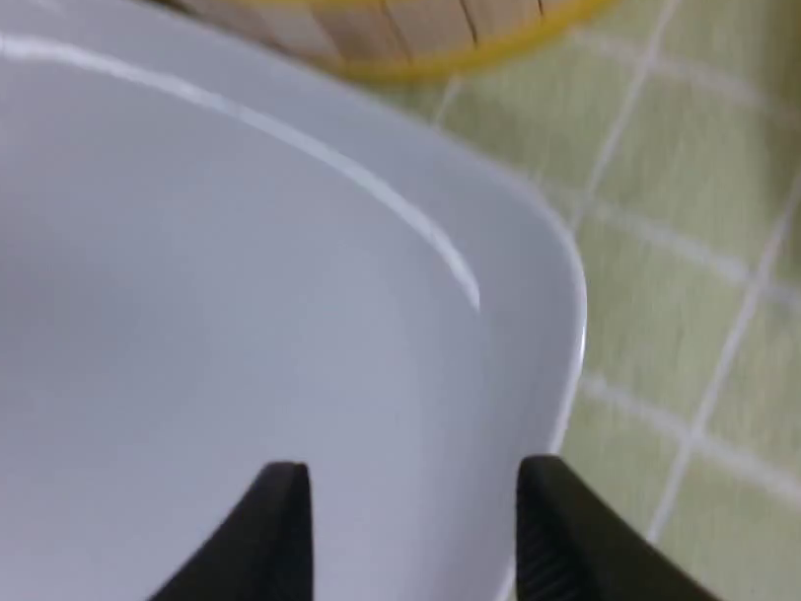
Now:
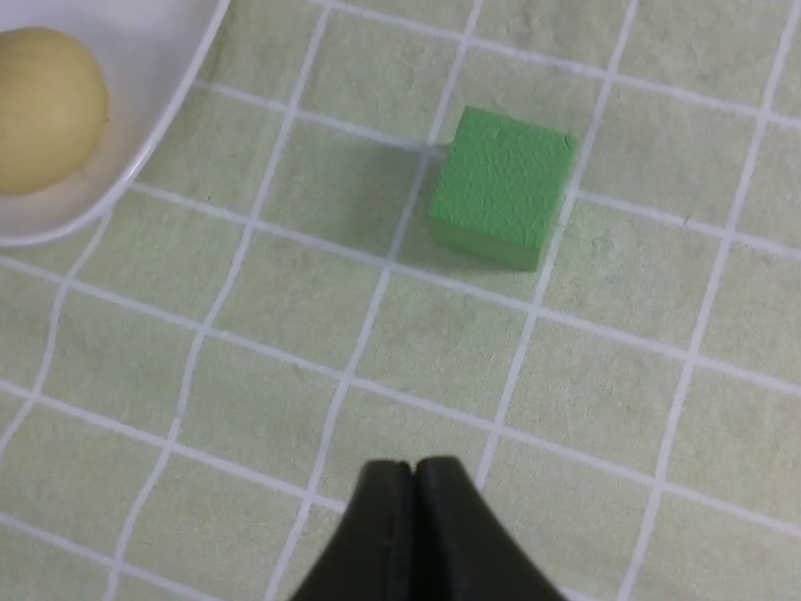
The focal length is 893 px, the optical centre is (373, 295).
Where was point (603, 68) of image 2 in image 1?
out of view
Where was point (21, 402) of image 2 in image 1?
out of view
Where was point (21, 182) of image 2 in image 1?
out of view
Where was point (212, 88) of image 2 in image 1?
out of view
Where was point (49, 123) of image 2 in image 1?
out of view
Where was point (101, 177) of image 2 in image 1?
out of view
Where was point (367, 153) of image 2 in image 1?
out of view
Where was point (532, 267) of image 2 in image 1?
out of view
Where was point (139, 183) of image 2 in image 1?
out of view
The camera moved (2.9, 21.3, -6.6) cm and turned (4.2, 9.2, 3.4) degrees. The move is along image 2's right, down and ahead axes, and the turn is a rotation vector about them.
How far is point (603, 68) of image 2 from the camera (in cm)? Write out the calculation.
In image 1: out of view, so can't triangulate
Depth ≈ 28.9 cm
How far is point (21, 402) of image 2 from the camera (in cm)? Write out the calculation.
In image 1: out of view, so can't triangulate
Depth ≈ 29.4 cm
